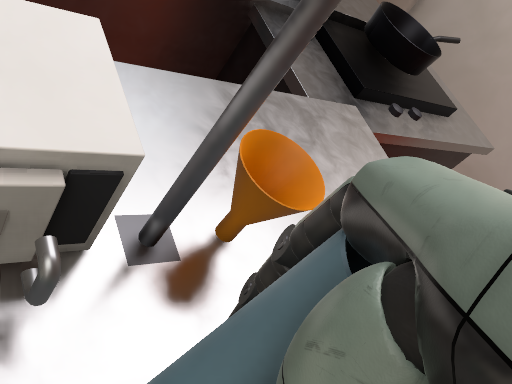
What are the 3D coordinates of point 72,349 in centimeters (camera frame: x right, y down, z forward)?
(-16.8, 14.4, 42.9)

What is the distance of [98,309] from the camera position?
1.525ft

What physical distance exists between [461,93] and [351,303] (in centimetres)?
312.3

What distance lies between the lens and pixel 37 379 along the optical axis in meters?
0.40

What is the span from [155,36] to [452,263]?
4.581 feet

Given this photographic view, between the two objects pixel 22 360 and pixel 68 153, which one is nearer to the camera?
pixel 68 153

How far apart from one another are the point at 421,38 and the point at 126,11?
99.8 cm

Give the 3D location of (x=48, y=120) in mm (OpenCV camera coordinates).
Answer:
(-161, -55, 364)

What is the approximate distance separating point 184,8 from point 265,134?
89.9cm

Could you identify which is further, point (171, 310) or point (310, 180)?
point (310, 180)

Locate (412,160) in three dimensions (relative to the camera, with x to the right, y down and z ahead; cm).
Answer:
(4.2, -0.8, 12.6)

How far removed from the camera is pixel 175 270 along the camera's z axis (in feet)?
1.77

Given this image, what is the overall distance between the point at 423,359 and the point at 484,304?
1.7cm

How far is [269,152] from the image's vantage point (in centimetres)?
57.4

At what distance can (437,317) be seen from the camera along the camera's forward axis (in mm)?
71

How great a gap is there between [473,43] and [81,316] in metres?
2.98

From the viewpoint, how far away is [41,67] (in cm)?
39.4

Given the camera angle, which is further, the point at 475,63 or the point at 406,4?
the point at 406,4

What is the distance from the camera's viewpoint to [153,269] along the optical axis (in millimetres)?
526

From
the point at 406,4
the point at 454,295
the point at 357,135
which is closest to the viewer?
the point at 454,295

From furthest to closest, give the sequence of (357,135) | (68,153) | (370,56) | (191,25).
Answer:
(370,56) > (191,25) > (357,135) > (68,153)

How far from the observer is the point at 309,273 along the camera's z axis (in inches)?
4.98

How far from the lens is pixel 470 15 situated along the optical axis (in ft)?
9.32
